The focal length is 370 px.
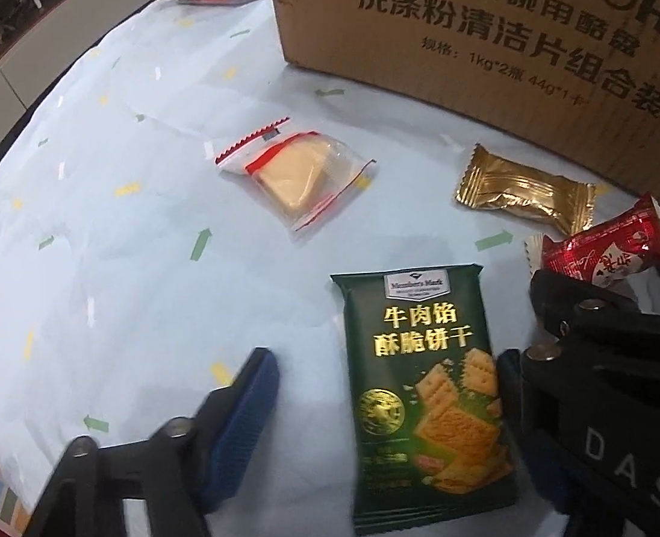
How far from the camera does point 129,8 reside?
845mm

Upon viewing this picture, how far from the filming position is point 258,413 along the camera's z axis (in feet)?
0.325

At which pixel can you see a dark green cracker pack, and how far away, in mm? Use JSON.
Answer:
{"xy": [427, 410], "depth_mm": 103}

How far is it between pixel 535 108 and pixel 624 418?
13.6 centimetres

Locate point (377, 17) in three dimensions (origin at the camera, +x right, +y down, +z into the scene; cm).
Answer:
(1.7, -10.9, 13.4)

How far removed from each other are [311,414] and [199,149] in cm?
13.6

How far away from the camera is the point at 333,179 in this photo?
148 mm

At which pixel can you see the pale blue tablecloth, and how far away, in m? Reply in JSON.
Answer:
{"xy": [120, 272], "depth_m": 0.150}

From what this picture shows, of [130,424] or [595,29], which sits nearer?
[595,29]

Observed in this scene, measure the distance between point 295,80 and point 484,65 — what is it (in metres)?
0.104

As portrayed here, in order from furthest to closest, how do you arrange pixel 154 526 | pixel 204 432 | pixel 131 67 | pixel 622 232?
pixel 131 67, pixel 622 232, pixel 204 432, pixel 154 526

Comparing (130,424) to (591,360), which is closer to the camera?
(591,360)

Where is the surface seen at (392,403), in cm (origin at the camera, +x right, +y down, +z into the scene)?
(1.8, 4.1, 10.5)

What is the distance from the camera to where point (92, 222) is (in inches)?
6.54

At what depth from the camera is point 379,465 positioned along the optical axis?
3.90 inches

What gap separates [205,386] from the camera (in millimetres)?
125

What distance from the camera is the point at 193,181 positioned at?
165mm

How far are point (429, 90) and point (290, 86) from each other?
7.7cm

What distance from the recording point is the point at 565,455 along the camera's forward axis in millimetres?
57
